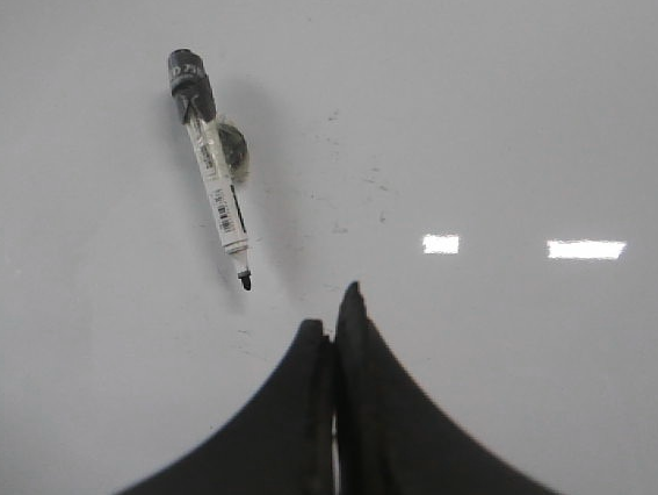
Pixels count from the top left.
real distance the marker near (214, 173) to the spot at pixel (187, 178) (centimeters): 4
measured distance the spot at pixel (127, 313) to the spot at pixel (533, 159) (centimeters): 25
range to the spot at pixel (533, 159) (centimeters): 32
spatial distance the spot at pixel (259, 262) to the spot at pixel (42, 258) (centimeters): 13
